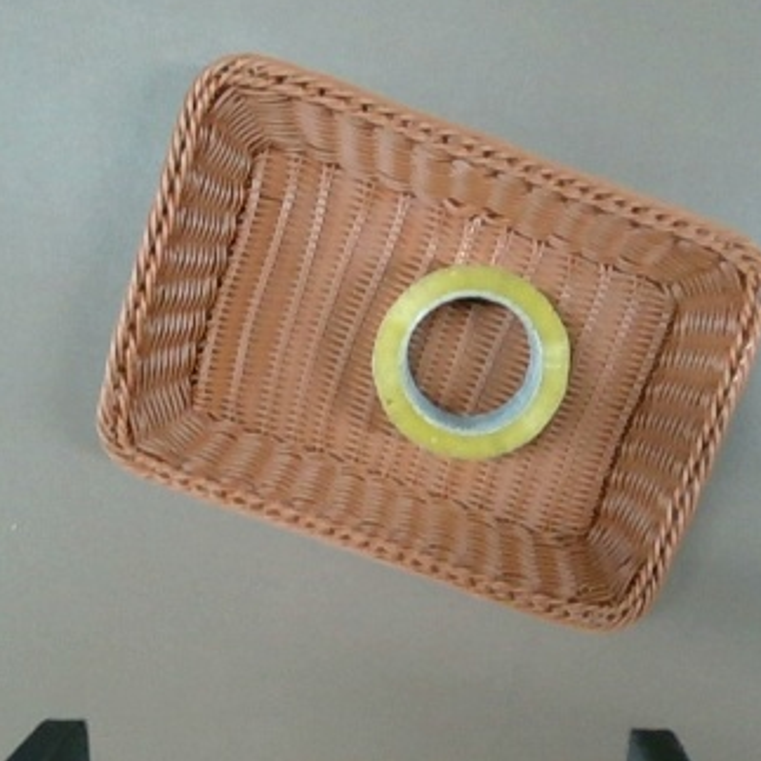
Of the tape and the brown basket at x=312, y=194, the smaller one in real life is the tape.
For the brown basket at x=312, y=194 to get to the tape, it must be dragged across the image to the right.
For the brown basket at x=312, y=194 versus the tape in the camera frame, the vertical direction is up.
